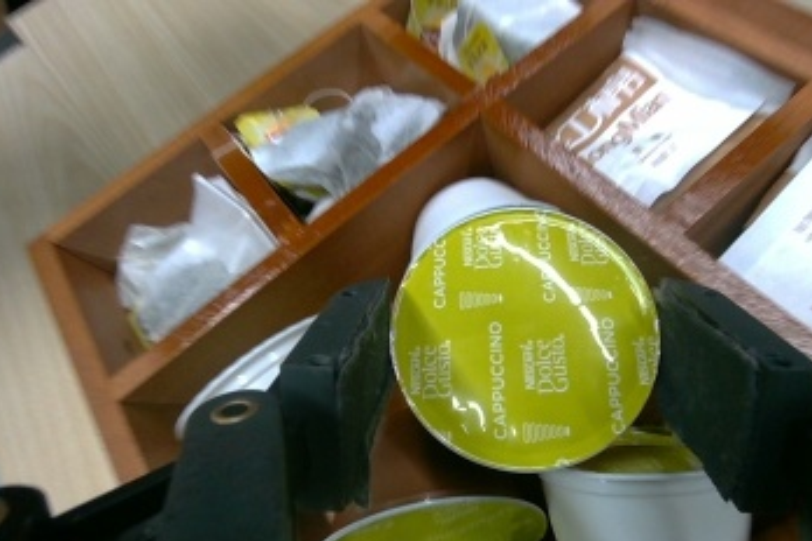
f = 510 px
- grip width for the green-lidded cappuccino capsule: 4.7 centimeters
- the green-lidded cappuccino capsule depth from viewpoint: 8.8 centimeters
